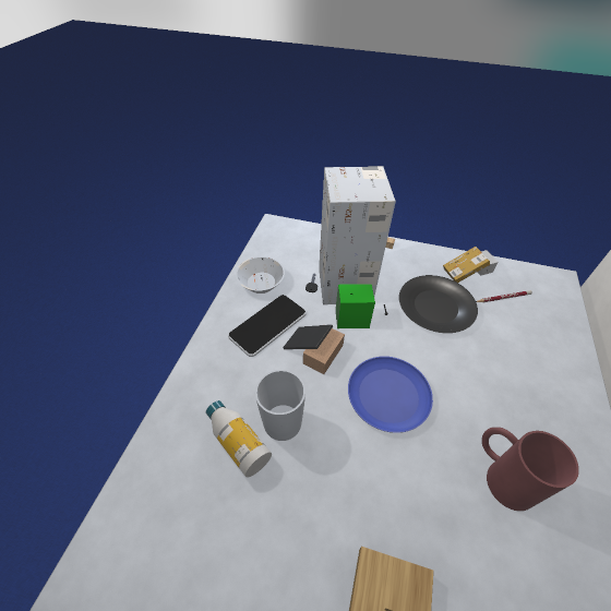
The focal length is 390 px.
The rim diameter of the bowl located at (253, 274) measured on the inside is 98 mm.
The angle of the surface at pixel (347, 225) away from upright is 0°.
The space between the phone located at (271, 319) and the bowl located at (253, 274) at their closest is 20 mm.
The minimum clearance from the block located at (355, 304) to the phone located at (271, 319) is 61 mm.
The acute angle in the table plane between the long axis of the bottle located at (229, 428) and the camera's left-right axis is 48°.
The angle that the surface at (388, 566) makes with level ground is 0°.
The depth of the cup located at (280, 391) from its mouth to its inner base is 103 mm.
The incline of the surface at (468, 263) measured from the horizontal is 26°.
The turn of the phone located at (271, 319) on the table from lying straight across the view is 46°.
